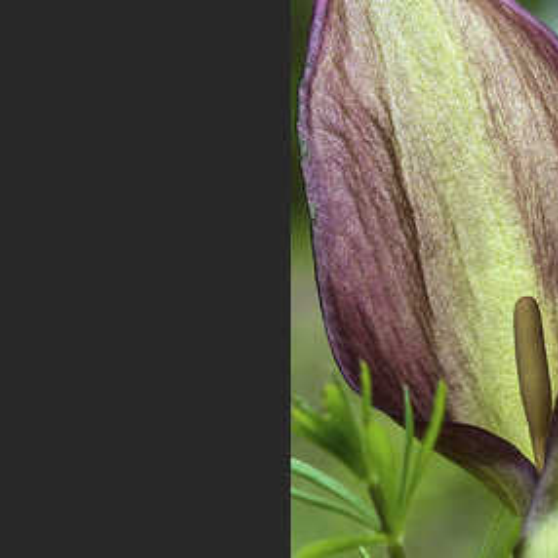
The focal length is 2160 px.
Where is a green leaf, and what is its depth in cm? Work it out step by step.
Location: (406, 449)
Edge pixels: (402, 514), (406, 387)
Span in pixels = sqrt((406 - 402)**2 + (514 - 387)**2) = 127 px
Real span ~ 2.8 cm
Distance = focal length * real span / span in pixels = 2160 * 2.8 / 127 = 47.6 cm
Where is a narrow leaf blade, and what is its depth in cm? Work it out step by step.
Location: (328, 484)
Edge pixels: (291, 459), (371, 514)
Span in pixels = sqrt((371 - 291)**2 + (514 - 459)**2) = 97 px
Real span ~ 2.2 cm
Distance = focal length * real span / span in pixels = 2160 * 2.2 / 97 = 49.0 cm
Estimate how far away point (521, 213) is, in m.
0.526
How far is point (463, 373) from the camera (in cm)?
52.2
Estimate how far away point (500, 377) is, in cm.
52.5
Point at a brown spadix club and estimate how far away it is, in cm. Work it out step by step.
Location: (533, 373)
Edge pixels: (525, 297), (541, 469)
Span in pixels = sqrt((541 - 525)**2 + (469 - 297)**2) = 173 px
Real span ~ 4.1 cm
Distance = focal length * real span / span in pixels = 2160 * 4.1 / 173 = 51.2 cm
